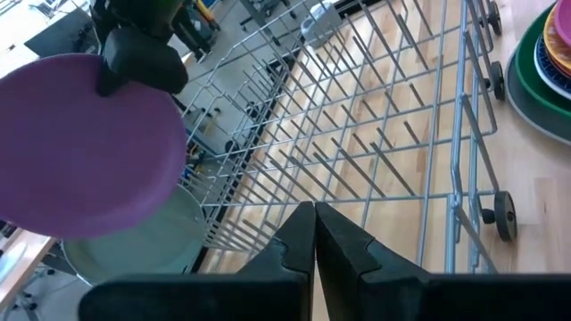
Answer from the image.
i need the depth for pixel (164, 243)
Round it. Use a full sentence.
Pixel (164, 243) appears at a camera distance of 0.45 m.
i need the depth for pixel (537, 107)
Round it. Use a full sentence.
Pixel (537, 107) appears at a camera distance of 0.28 m.
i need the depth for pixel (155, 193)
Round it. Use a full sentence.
Pixel (155, 193) appears at a camera distance of 0.36 m.
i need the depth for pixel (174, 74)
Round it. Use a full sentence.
Pixel (174, 74) appears at a camera distance of 0.25 m.
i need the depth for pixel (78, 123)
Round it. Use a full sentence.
Pixel (78, 123) appears at a camera distance of 0.31 m.
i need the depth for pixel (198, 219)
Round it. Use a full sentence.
Pixel (198, 219) appears at a camera distance of 0.46 m.
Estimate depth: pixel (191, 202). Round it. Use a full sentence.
The estimated depth of pixel (191, 202) from the camera is 0.45 m.
